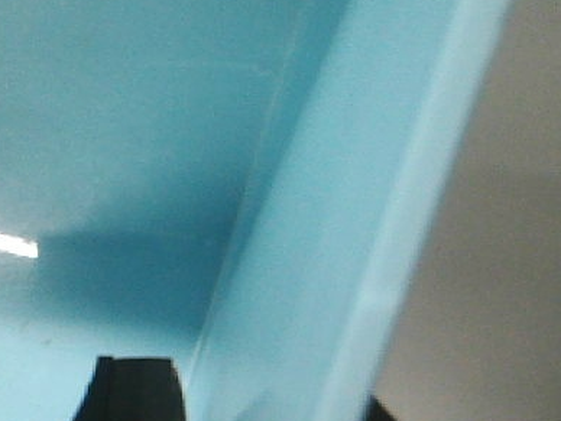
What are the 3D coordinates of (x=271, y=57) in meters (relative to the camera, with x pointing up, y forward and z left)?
(0.032, 0.149, 0.002)

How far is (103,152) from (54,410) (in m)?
0.065

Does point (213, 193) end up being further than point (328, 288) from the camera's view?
Yes

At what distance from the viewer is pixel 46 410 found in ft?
0.549

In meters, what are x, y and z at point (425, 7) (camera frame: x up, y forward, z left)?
(0.018, 0.066, -0.013)

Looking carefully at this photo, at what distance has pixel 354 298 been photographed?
2.41 inches

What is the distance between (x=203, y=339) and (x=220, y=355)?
0.032m

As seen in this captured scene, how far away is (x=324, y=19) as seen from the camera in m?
0.132

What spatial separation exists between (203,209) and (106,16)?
1.79 inches

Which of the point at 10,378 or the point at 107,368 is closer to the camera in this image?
the point at 107,368

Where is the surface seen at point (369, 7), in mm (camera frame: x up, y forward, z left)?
(26, 93, -11)

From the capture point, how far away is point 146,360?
0.340ft

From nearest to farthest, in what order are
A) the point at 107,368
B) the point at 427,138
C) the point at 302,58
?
1. the point at 427,138
2. the point at 107,368
3. the point at 302,58

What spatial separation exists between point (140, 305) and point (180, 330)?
0.035 ft

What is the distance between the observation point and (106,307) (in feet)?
0.538

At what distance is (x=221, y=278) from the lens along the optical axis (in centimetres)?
15.9

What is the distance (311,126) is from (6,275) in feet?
0.281

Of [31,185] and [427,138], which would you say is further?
[31,185]

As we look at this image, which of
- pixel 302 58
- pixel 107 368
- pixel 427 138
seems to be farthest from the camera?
pixel 302 58

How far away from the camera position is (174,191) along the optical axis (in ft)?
0.509

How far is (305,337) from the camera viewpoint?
72 mm

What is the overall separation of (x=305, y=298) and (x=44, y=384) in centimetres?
11.0

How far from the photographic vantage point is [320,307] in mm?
71
